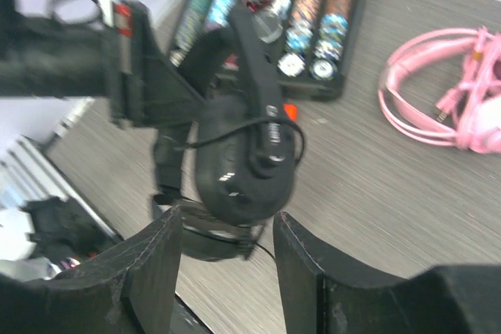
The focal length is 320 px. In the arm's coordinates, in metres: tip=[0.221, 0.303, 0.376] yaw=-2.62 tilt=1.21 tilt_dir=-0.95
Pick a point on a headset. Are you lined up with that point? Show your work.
Headset: pixel (248, 160)
Spot straight below the gripper: (251, 237)
Offset right in the picture ≈ 0.005 m
Offset up in the picture ≈ 0.040 m
Picture right, in the arm's axes = (cos(yaw), sin(yaw)) = (cos(-2.62), sin(-2.62)) = (-0.867, -0.498)
Picture up, in the arm's axes = (-sin(yaw), cos(yaw)) = (0.498, -0.867)
Move = offset right · picture right + offset up · picture up = 0.005 · (-0.867, -0.498) + 0.040 · (0.498, -0.867) = (0.016, -0.037) m
New position = tip + move = (0.221, 0.303) + (0.016, -0.037) = (0.237, 0.266) m
Length of the move = √(0.016² + (-0.037)²) = 0.040 m
Lined up (within 0.02 m)? 0.040 ≥ 0.02, so no
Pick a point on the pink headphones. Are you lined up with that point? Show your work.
Pink headphones: pixel (500, 124)
Spot straight below the gripper: (251, 237)
Offset right in the picture ≈ 0.274 m
Offset up in the picture ≈ 0.156 m
Picture right, in the arm's axes = (cos(yaw), sin(yaw)) = (cos(-2.62), sin(-2.62)) = (-0.867, -0.498)
Picture up, in the arm's axes = (-sin(yaw), cos(yaw)) = (0.498, -0.867)
Move = offset right · picture right + offset up · picture up = 0.274 · (-0.867, -0.498) + 0.156 · (0.498, -0.867) = (-0.160, -0.272) m
New position = tip + move = (0.221, 0.303) + (-0.160, -0.272) = (0.061, 0.031) m
Length of the move = √((-0.160)² + (-0.272)²) = 0.316 m
Lined up (within 0.02 m)? 0.316 ≥ 0.02, so no
